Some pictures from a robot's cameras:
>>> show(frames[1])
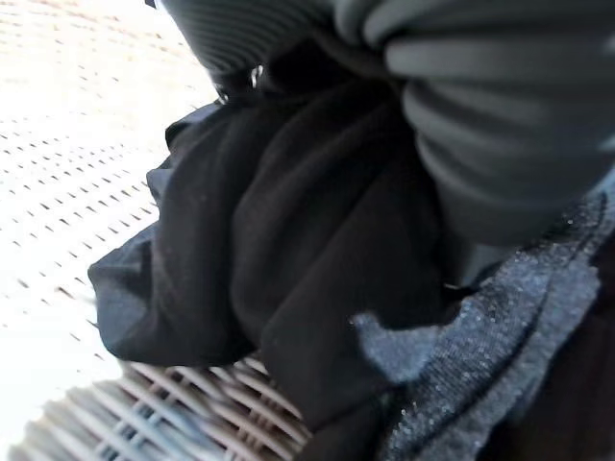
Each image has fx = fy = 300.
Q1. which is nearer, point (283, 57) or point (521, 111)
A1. point (521, 111)

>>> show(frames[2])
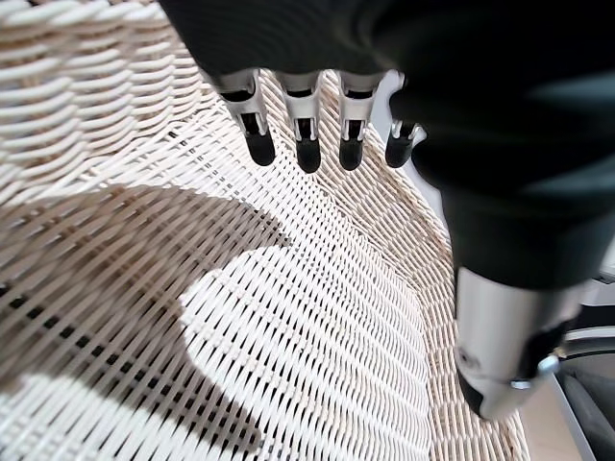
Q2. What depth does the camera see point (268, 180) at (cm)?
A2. 21.3 cm

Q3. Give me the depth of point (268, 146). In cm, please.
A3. 12.4 cm

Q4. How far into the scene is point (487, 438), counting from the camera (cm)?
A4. 21.2 cm

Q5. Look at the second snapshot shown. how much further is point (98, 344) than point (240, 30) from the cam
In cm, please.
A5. 4.2 cm

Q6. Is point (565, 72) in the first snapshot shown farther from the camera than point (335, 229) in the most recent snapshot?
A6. no

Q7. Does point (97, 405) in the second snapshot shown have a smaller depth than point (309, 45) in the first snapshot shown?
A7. no

